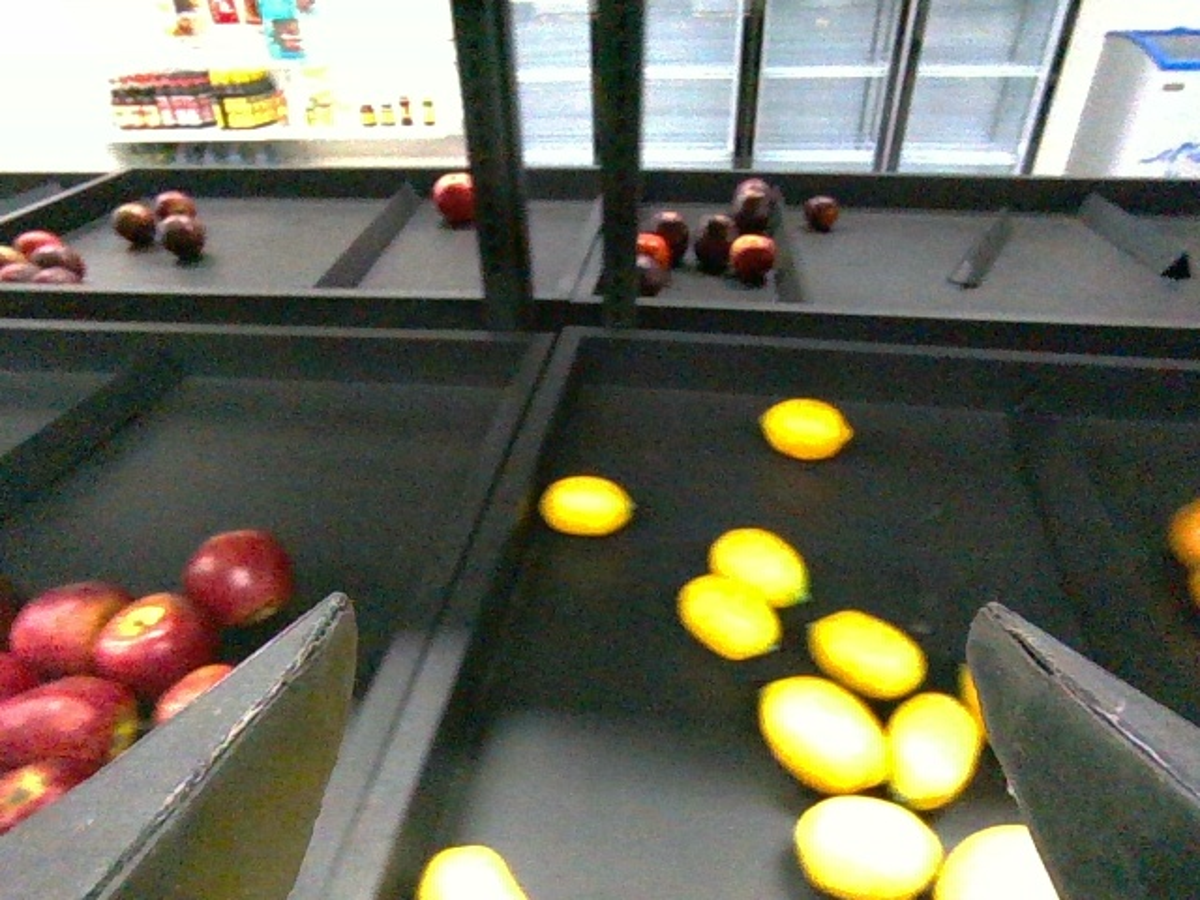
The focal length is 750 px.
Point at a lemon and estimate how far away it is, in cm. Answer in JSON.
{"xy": [585, 503], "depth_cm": 71.0}
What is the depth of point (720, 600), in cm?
59.7
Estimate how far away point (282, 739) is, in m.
0.080
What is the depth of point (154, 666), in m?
0.538
